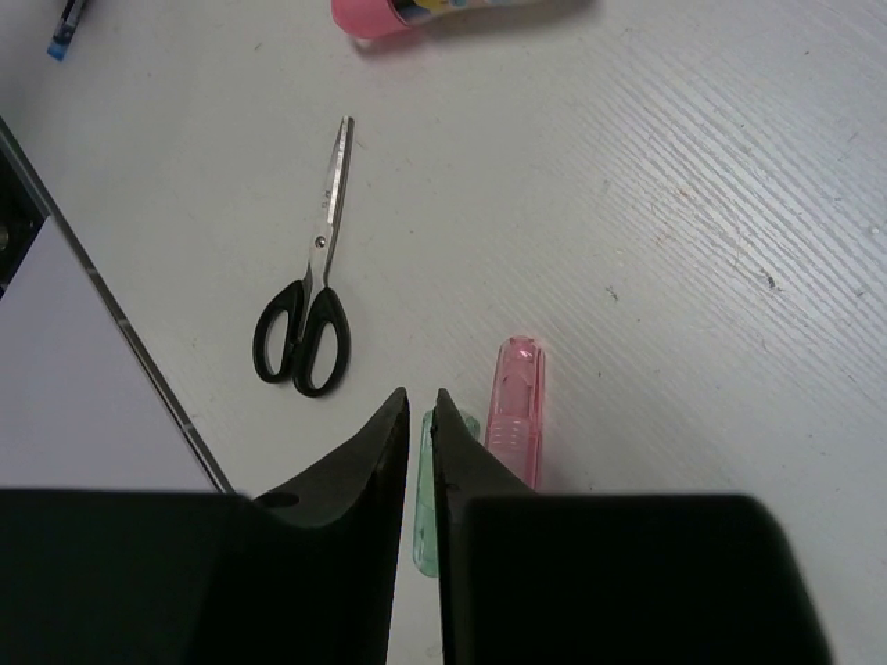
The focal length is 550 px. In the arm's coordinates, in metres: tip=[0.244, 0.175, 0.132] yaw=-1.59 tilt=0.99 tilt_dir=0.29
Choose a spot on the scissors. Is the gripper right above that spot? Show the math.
Scissors: at (309, 304)
Where the gripper would land: (530, 384)
Gap right in the picture ≈ -0.131 m
Gap up in the picture ≈ 0.042 m
Picture right, in the arm's axes = (cos(yaw), sin(yaw)) = (cos(-1.59), sin(-1.59)) = (-0.019, -1.000)
Picture up, in the arm's axes = (-sin(yaw), cos(yaw)) = (1.000, -0.019)
Move = gap right × picture right + gap up × picture up = -0.131 × (-0.019, -1.000) + 0.042 × (1.000, -0.019) = (0.044, 0.130) m
New position = tip + move = (0.244, 0.175) + (0.044, 0.130) = (0.288, 0.305) m
Length of the move = √(0.044² + 0.130²) = 0.137 m
Lined up (within 0.02 m)? 0.137 ≥ 0.02, so no
